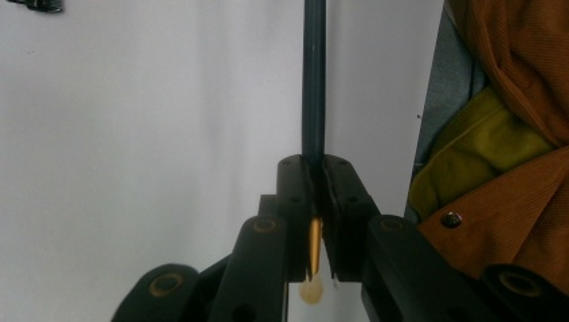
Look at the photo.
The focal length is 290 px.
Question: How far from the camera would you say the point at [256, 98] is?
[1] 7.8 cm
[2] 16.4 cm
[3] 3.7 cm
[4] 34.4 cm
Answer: [2] 16.4 cm

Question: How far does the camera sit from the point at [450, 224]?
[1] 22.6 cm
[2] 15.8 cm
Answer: [1] 22.6 cm

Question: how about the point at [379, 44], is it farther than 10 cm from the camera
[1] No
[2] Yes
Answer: [2] Yes

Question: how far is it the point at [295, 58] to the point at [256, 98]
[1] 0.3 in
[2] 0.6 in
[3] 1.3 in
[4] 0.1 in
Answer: [3] 1.3 in

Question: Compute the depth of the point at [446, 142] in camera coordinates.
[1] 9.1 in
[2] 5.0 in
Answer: [1] 9.1 in

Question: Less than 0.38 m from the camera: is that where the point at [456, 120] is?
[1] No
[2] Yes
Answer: [2] Yes

